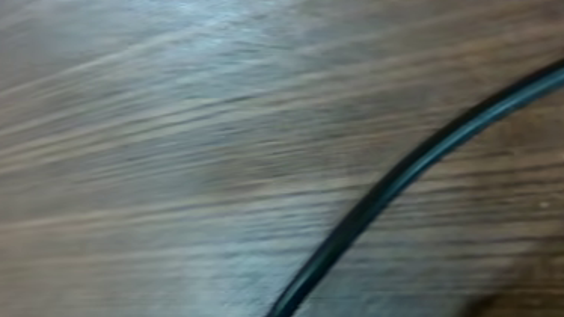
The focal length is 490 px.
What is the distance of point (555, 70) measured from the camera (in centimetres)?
7.4

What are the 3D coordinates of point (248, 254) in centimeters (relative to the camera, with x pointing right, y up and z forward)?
(-0.8, -2.2, 11.0)

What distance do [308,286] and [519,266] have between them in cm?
4.2

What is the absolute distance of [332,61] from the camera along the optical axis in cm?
8.7

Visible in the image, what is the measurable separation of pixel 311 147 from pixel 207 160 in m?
0.024

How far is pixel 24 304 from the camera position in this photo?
0.153 meters

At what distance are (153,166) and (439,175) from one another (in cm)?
6.2

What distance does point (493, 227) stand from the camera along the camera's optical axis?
0.087 metres

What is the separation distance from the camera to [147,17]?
97mm

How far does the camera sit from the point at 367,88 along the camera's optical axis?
86 millimetres

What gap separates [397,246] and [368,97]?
30 mm

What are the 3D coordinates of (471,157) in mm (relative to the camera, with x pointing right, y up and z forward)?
(32, 0, 84)

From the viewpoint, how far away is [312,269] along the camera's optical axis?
105 mm

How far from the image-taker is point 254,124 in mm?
97

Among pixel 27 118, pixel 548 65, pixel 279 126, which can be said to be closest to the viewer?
pixel 548 65

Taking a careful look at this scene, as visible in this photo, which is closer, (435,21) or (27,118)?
(435,21)

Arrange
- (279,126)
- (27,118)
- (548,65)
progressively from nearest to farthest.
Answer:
(548,65)
(279,126)
(27,118)

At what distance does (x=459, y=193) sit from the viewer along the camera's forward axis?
8.7cm

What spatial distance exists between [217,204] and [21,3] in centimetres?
6.3

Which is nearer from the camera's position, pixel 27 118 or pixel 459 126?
pixel 459 126

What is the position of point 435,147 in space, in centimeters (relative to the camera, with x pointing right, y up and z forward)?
(2.6, 0.2, 8.5)

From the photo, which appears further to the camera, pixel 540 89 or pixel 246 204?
pixel 246 204

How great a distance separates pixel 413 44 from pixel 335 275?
0.050 metres
